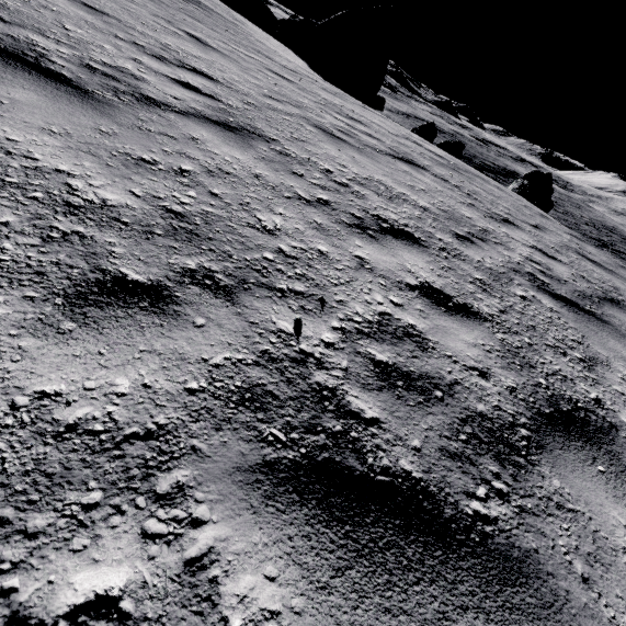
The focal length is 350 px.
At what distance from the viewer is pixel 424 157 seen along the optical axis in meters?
8.32

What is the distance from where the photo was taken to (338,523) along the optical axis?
118 centimetres

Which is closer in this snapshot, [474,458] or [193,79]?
[474,458]

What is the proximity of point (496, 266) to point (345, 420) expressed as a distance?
3431 millimetres

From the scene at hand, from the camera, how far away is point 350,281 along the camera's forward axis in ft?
8.06

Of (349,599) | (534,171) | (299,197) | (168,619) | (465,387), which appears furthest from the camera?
(534,171)

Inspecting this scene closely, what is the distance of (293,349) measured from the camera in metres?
1.71

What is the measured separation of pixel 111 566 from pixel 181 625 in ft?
0.73

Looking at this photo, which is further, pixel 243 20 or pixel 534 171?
pixel 243 20

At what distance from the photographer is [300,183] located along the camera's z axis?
11.5ft

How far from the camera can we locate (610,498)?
190cm

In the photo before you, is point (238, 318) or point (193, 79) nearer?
point (238, 318)

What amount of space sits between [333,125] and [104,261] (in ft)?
19.9

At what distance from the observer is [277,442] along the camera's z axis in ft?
4.28

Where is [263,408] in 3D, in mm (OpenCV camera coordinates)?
(-198, 378, 1388)

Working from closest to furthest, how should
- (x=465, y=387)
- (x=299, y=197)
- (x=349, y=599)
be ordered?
(x=349, y=599) < (x=465, y=387) < (x=299, y=197)

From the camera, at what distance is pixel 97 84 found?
318 cm

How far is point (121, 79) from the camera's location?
3.57 metres

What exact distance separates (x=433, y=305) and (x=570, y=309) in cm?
245

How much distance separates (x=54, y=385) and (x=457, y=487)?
1595 mm

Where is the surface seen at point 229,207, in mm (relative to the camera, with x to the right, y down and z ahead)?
(-605, -760, 2512)

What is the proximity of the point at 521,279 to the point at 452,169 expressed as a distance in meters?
5.58

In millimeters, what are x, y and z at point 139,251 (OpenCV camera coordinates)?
(-882, -313, 1754)
